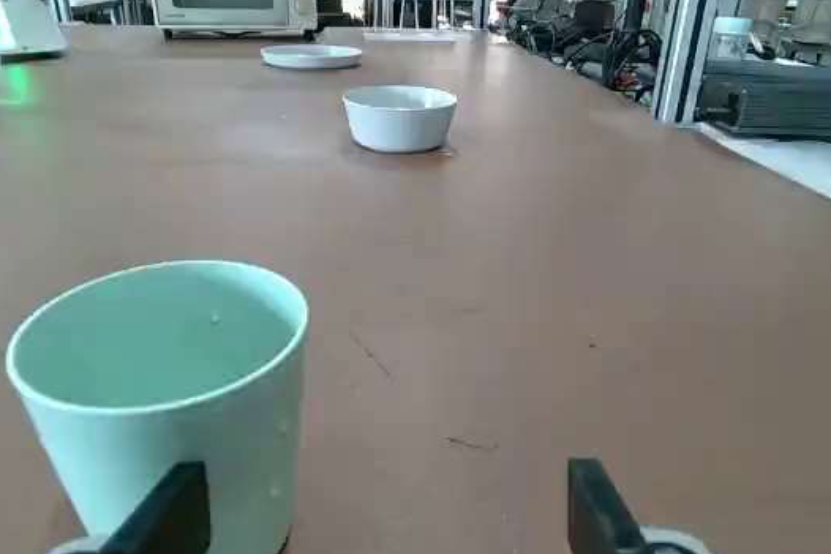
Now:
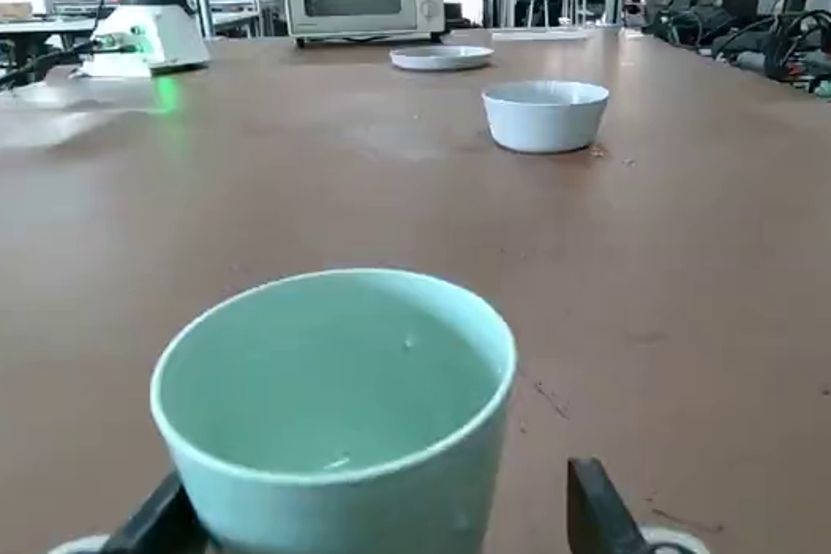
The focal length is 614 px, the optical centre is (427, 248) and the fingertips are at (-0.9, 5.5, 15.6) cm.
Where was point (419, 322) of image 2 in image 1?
[228, 299]
